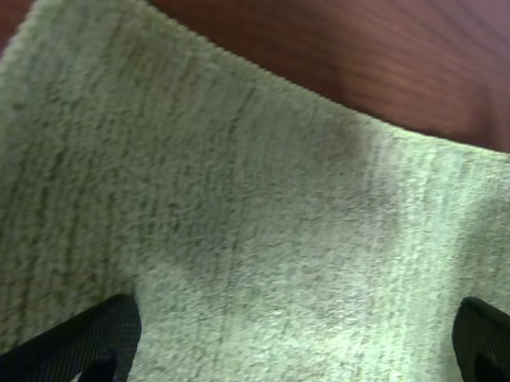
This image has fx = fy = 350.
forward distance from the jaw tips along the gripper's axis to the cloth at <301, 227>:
0.042 m
